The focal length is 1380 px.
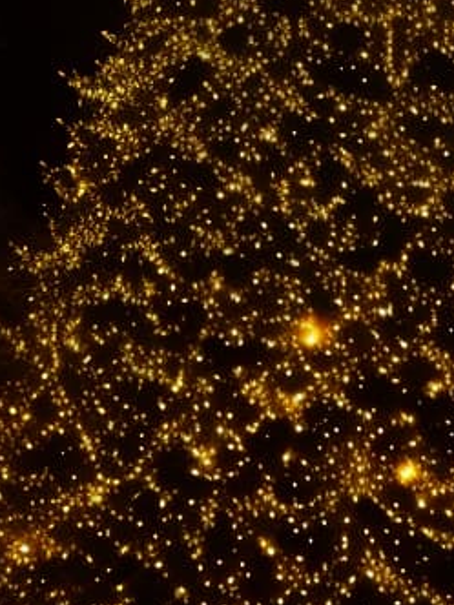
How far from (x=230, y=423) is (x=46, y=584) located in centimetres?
406

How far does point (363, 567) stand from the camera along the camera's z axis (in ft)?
65.1

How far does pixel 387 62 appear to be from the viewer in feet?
73.8

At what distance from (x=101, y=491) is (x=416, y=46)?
29.4 ft

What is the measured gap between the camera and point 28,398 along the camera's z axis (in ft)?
75.3

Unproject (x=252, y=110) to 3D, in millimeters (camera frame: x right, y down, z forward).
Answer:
(418, -3155, 22466)

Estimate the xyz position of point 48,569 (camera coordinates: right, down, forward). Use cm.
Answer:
(-280, 419, 2205)

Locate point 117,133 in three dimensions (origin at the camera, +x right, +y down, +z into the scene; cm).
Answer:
(-187, -289, 2353)

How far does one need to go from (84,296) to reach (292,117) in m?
4.50

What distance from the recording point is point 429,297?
21224mm

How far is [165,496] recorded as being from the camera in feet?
69.1

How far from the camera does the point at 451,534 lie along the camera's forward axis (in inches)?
790

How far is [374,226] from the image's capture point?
21.7 meters

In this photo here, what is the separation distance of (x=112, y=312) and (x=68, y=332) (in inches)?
30.6

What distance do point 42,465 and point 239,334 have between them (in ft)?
13.6

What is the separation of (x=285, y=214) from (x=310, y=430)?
3.49 meters

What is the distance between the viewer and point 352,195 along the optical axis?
21.8 meters

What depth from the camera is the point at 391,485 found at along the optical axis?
20.2m
